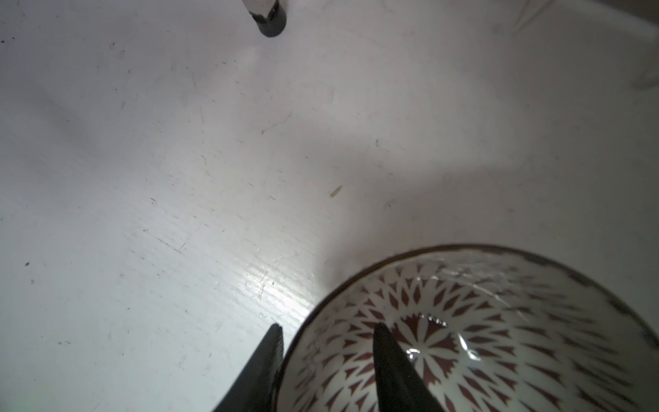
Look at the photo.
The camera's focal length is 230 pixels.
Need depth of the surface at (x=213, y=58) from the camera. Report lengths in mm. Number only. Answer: 130
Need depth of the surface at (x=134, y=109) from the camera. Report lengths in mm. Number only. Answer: 138
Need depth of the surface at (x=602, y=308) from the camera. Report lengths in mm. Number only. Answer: 64
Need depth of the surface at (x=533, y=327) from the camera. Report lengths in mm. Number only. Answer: 89
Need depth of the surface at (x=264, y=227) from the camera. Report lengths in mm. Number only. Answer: 130
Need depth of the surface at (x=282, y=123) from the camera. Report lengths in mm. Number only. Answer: 125
